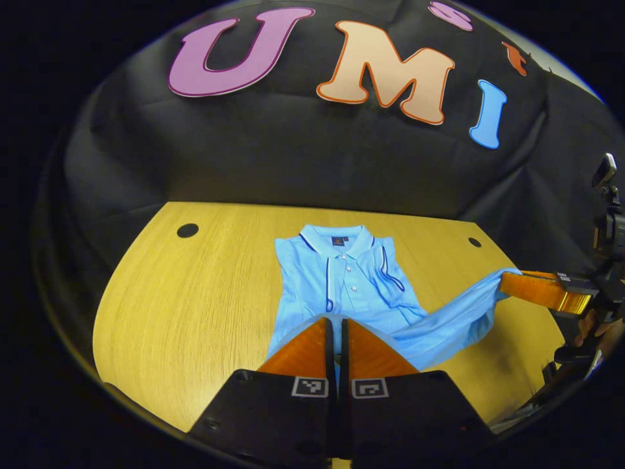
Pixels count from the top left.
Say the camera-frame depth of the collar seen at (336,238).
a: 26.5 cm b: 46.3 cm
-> b
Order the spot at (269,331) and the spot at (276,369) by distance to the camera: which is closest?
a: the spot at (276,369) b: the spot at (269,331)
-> a
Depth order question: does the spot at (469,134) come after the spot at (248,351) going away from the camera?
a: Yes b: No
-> a
